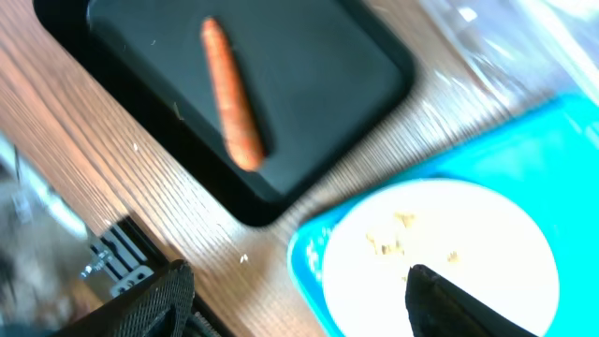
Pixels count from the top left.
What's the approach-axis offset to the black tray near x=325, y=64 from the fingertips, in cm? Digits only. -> 18.9
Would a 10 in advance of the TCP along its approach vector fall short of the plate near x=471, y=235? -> No.
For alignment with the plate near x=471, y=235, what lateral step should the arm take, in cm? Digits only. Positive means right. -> 14.2
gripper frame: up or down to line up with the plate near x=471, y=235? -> down
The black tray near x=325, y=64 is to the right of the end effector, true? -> Yes.
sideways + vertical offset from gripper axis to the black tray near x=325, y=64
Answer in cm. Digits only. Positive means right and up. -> 2.0, 4.0
